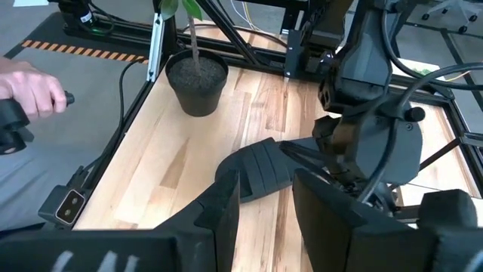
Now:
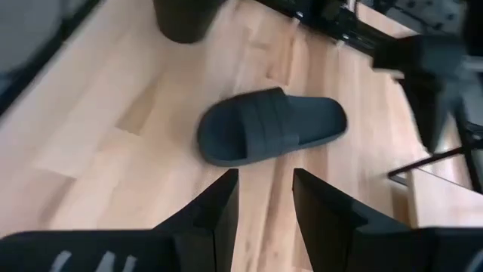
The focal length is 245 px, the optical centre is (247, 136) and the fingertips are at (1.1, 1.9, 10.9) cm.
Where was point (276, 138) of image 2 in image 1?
[271, 177]
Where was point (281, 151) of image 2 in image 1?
[278, 186]
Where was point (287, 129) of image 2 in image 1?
[279, 169]
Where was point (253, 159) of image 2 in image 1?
[258, 195]
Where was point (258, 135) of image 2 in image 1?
[257, 177]
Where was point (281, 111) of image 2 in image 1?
[273, 155]
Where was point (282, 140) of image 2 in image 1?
[276, 178]
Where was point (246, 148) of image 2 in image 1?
[250, 187]
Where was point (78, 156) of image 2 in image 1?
[137, 209]
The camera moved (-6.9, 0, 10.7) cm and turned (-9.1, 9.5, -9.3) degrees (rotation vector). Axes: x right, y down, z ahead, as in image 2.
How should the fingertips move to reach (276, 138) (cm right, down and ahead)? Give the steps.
In image 1: (271, 177)
Lens distortion: small
With the camera's turn undone = (271, 177) rotated by (9.1, -9.5, 9.3) degrees = (227, 138)
Shift in x = 227 − 276 = -49 px
Pixels from centre = 227 − 247 = -20 px
Depth = (focal length × move right − pixels from centre × move ahead) / shift = (245 × (-6.9) − (-20) × 10.7) / (-49) = (-1690.5 − (-214)) / (-49) = -1476.5 / (-49) = 30.1 cm
Right of the camera = (x − centre x) × depth / focal length = (276 − 247) × 30.1 / 245 = 3.6 cm
Down from the camera = (y − centre y) × depth / focal length = (138 − 136) × 30.1 / 245 = 0.2 cm
From the fingertips = (right, down, depth) − fingertips = (3.6, 0.2, 30.1) − (1.1, 1.9, 10.9) = (2.5, -1.7, 19.2) cm
Would closing now pinch that exact spot? no
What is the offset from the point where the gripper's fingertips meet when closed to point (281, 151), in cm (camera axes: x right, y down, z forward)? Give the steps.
In image 1: (278, 186)
Lens distortion: small
With the camera's turn undone = (278, 186) rotated by (9.1, -9.5, 9.3) degrees = (232, 147)
Shift in x = 232 − 281 = -49 px
Pixels from centre = 232 − 247 = -15 px
Depth = (focal length × move right − pixels from centre × move ahead) / shift = (245 × (-6.9) − (-15) × 10.7) / (-49) = (-1690.5 − (-160.5)) / (-49) = -1530 / (-49) = 31.2 cm
Right of the camera = (x − centre x) × depth / focal length = (281 − 247) × 31.2 / 245 = 4.3 cm
Down from the camera = (y − centre y) × depth / focal length = (151 − 136) × 31.2 / 245 = 1.9 cm
From the fingertips = (right, down, depth) − fingertips = (4.3, 1.9, 31.2) − (1.1, 1.9, 10.9) = (3.2, 0.0, 20.3) cm
Would closing now pinch that exact spot? no
